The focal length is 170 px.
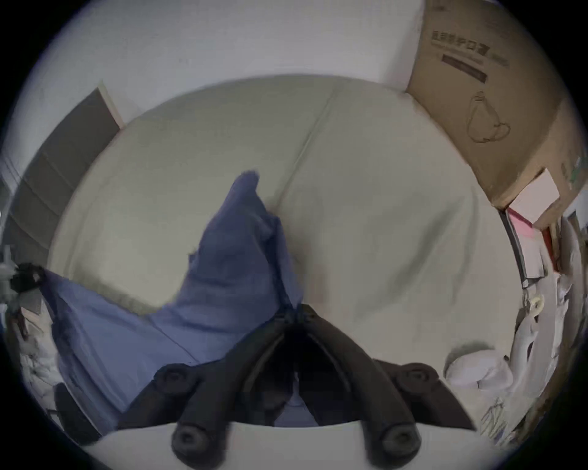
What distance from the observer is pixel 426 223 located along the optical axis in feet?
0.54

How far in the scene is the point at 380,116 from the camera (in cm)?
27.9

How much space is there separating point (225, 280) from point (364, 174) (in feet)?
0.63

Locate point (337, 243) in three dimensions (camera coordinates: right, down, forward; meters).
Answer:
(0.040, 0.008, 0.158)

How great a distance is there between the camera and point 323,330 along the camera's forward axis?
0.08 metres

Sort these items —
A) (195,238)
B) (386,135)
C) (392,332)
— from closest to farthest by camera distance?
(392,332), (195,238), (386,135)

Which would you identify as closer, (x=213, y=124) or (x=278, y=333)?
(x=278, y=333)

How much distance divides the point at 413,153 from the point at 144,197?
1.430 ft

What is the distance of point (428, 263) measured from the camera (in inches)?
5.67

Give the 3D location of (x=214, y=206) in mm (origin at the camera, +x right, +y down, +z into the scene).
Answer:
(-89, -33, 181)

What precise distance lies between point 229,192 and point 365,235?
15.4 centimetres

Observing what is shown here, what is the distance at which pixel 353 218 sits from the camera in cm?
16.9

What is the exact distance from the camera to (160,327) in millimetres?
122

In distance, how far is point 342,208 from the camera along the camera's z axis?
17.4 cm

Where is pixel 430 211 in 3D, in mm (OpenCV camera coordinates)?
(170, -30, 172)

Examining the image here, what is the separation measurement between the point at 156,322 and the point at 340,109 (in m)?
0.44

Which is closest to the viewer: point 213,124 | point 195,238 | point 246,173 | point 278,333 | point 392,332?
point 278,333

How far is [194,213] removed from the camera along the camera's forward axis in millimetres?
179

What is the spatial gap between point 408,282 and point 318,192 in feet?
0.43

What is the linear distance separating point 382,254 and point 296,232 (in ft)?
0.28

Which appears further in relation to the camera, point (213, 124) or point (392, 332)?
point (213, 124)

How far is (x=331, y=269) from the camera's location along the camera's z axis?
147 mm

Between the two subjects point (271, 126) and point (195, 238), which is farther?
point (271, 126)
